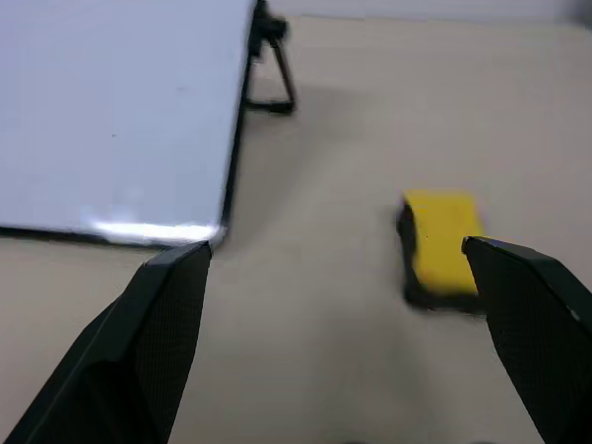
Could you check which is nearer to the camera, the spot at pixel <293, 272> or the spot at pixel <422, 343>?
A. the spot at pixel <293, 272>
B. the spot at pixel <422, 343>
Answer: B
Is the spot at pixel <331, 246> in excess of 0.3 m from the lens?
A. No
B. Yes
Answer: A
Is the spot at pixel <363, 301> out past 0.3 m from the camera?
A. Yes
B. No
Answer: B
